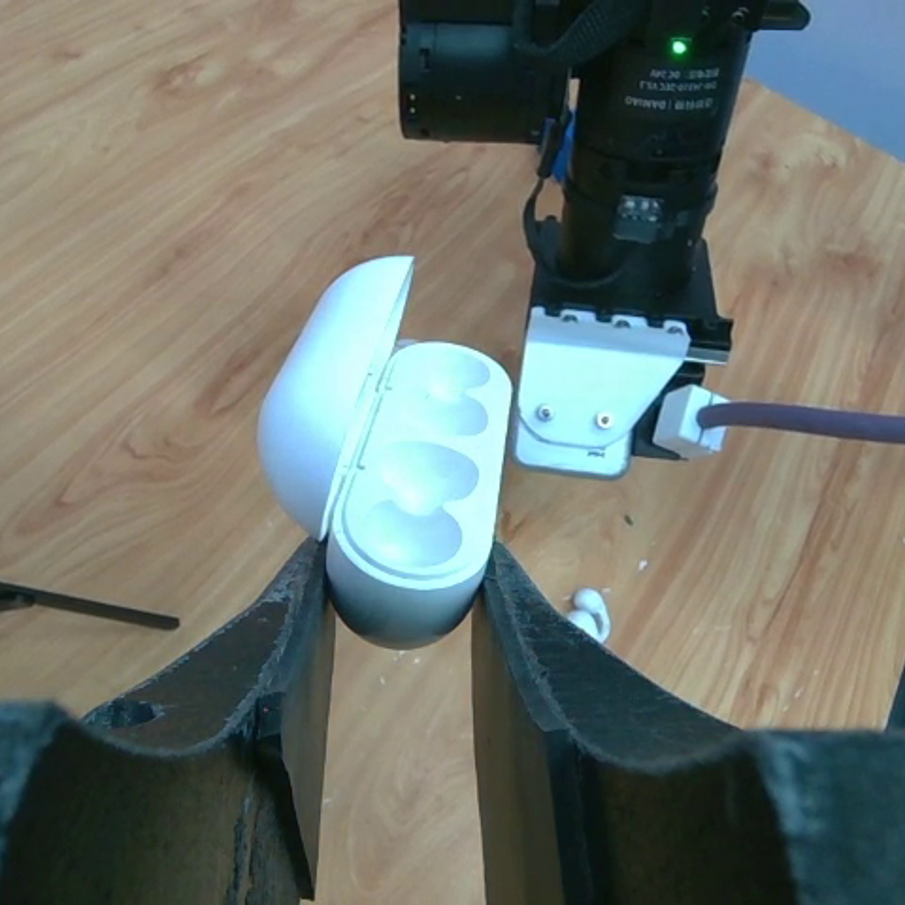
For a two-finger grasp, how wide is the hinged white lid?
1.4 centimetres
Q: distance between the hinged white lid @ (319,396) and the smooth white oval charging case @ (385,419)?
1.7 centimetres
